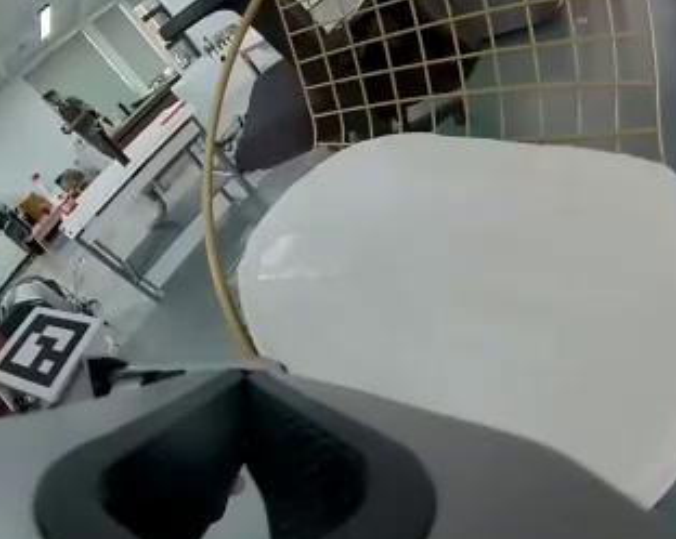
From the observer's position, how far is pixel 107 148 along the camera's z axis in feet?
3.01

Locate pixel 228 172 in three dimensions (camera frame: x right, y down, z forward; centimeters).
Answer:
(-46.9, -42.6, 133.0)

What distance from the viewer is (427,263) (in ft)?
0.84

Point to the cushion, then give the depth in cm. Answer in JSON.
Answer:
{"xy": [501, 282], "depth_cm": 21.8}

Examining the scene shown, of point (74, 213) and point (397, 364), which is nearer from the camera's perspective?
point (397, 364)

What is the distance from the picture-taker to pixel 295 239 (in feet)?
1.11

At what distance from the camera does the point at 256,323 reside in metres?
0.28

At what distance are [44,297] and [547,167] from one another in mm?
1758

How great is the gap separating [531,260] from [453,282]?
0.05 metres

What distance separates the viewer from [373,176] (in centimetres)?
35.4

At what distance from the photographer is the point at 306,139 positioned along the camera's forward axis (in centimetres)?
59.6

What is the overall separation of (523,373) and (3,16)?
507.2 cm

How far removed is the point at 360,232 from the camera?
0.31 metres

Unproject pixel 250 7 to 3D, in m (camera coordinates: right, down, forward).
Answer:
(-0.094, -0.331, 0.325)

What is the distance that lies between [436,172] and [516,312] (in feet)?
0.55

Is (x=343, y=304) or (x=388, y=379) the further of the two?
(x=343, y=304)

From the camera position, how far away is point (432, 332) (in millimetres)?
218

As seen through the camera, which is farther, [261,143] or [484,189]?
[261,143]
